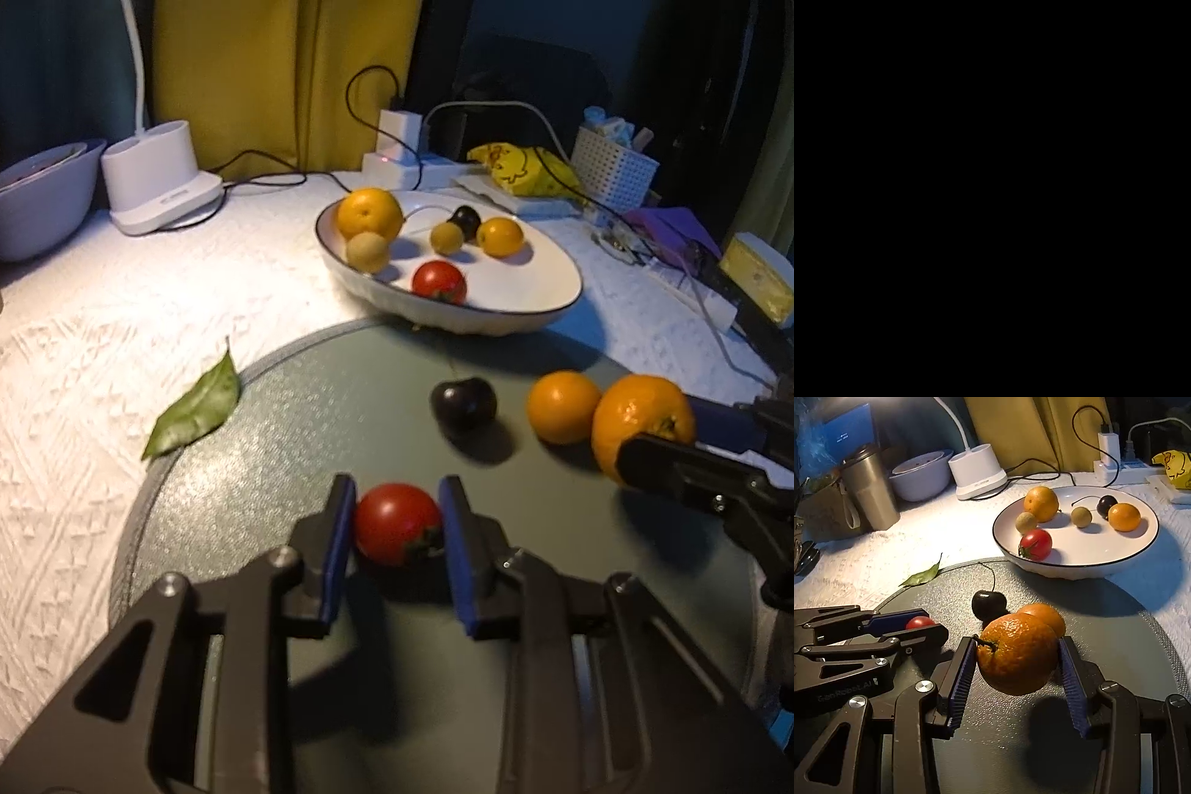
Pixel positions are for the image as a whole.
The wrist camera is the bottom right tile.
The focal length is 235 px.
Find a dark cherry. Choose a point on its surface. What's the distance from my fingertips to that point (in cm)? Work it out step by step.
Where the fingertips would meet: pixel (1018, 645), depth ≈ 12.9 cm
Dark cherry: pixel (988, 603), depth ≈ 18.1 cm
Forward = object depth − fingertip depth = 18.1 − 12.9 = 5.2 cm
Right of the fingertips ≈ -2.2 cm
Down from the fingertips ≈ -1.8 cm
Total distance = √(forward² + right² + down²) = √(5.2² + (-2.2)² + (-1.8)²) = 5.9 cm
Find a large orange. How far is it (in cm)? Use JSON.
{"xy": [1017, 656], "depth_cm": 10.4}
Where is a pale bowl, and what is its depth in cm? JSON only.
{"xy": [922, 476], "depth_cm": 39.5}
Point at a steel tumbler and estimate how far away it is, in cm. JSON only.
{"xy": [869, 491], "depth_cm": 33.7}
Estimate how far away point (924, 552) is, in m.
0.304
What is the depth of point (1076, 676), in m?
0.084
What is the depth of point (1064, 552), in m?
0.229
